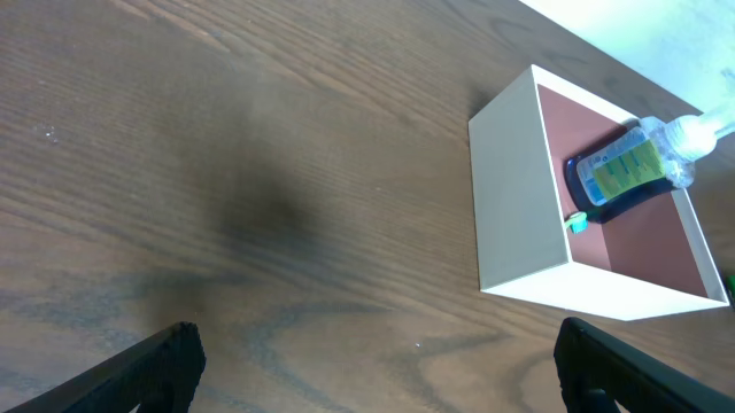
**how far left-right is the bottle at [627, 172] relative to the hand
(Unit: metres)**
The lateral move that lines the hand up with the bottle at [627, 172] is 0.256 m right.

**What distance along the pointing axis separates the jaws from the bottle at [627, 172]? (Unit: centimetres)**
To be level with the bottle at [627, 172], the gripper must still advance 27.6 cm.

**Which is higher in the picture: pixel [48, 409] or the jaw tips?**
In the picture, the jaw tips appear higher than pixel [48, 409].

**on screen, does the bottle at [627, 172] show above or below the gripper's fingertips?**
In the photo, the bottle at [627, 172] is above the gripper's fingertips.

